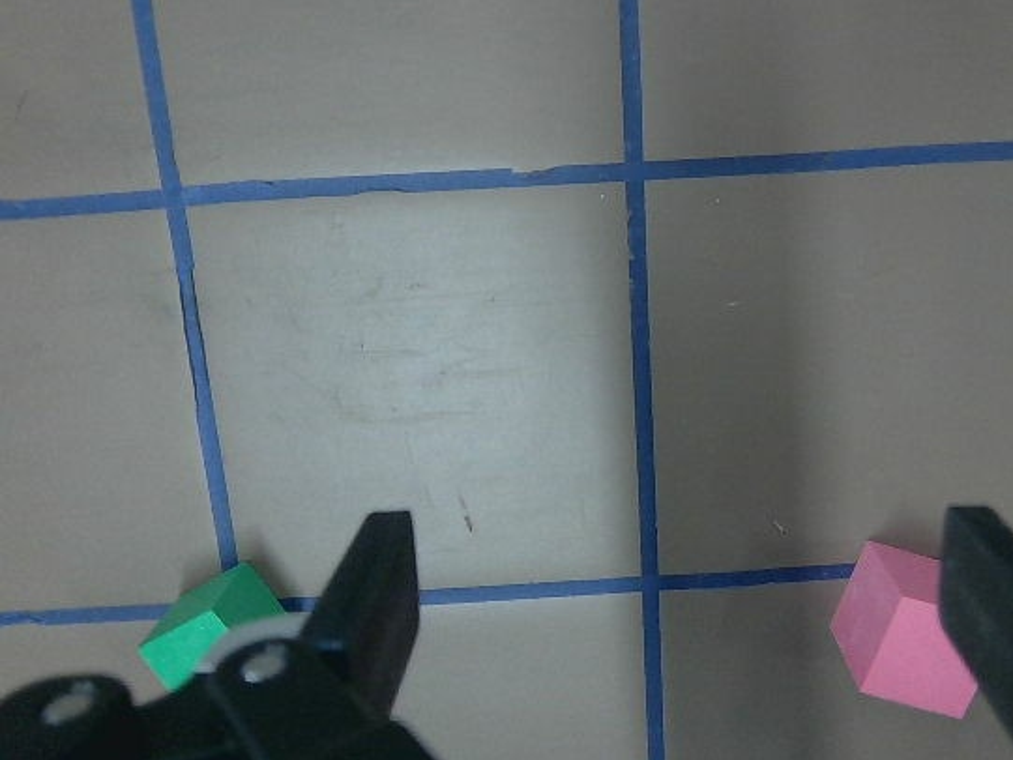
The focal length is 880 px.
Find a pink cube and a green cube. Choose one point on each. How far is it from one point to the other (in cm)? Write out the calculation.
Pink cube: at (901, 656), depth ≈ 45.7 cm
Green cube: at (234, 596), depth ≈ 47.7 cm
Offset across the image ≈ 35.8 cm
Depth offset = 47.7 - 45.7 = 2.0 cm
Total distance = sqrt(offset across the image^2 + depth offset^2) = sqrt(35.8^2 + 2.0^2) = 35.9 cm
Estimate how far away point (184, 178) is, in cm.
45.2
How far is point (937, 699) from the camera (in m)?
0.465
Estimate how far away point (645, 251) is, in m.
0.467
